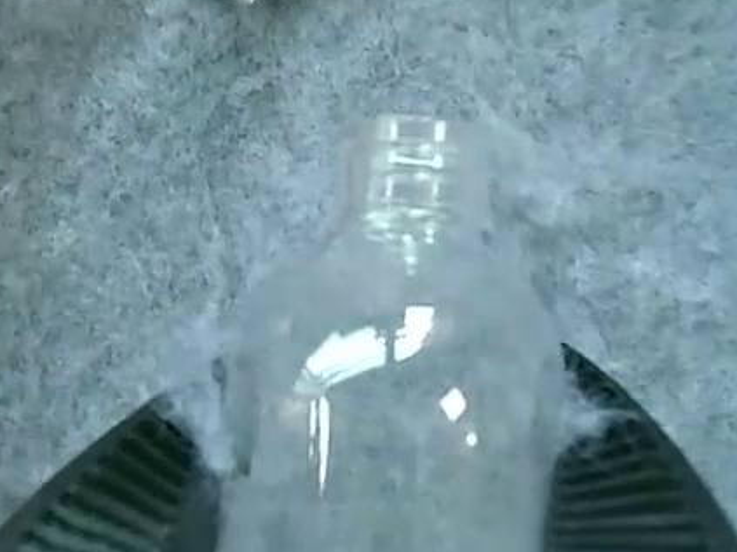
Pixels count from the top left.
1. Is the spot at (x=84, y=511) or is the spot at (x=687, y=157) the farther one from the camera?
spot at (x=687, y=157)
2. Report the depth value at the spot at (x=462, y=60). (in meters)
0.147
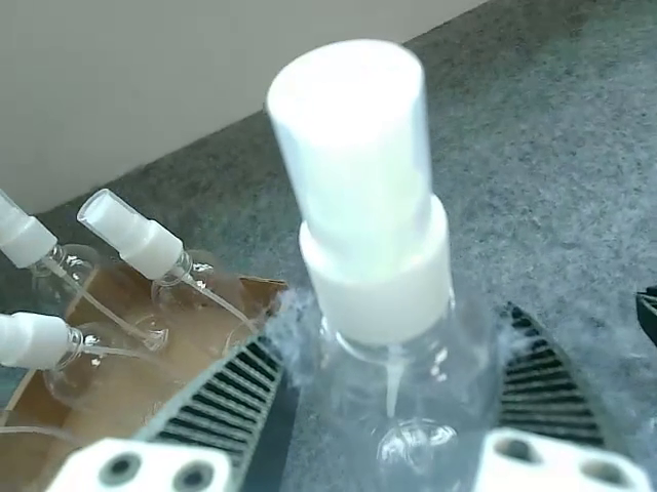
3. Is the bottle at (x=372, y=277) or is the spot at (x=584, y=154) the farther one from the camera?
spot at (x=584, y=154)
4. Report the depth value at the spot at (x=180, y=68). (in meters)
0.393
